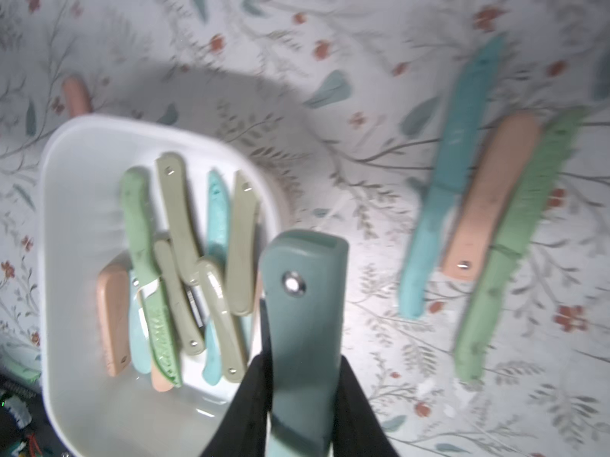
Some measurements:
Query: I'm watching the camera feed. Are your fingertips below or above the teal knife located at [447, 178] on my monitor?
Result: Below
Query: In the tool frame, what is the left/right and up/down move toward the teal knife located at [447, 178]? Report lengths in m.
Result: Right by 0.09 meters; up by 0.04 meters
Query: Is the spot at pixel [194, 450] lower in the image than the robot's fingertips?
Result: Yes
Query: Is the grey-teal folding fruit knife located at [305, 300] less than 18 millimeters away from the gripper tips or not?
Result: No
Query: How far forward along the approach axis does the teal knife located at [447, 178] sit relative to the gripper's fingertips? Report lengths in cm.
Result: Approximately 10 centimeters
